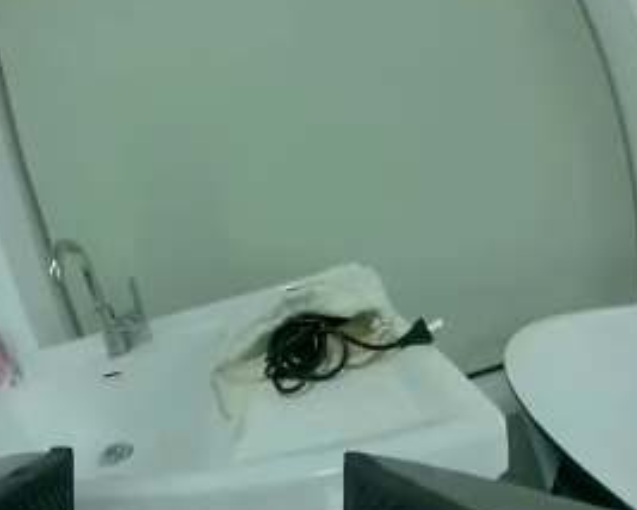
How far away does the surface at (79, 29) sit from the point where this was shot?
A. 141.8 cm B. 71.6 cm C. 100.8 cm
B
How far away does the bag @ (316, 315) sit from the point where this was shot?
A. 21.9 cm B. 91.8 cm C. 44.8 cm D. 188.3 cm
C
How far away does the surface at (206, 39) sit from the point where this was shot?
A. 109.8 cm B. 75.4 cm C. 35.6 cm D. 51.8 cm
B
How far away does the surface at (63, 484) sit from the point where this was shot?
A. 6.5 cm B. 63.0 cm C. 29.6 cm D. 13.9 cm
A
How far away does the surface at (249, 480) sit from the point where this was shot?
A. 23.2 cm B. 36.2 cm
A
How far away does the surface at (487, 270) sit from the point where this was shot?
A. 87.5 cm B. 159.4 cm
A
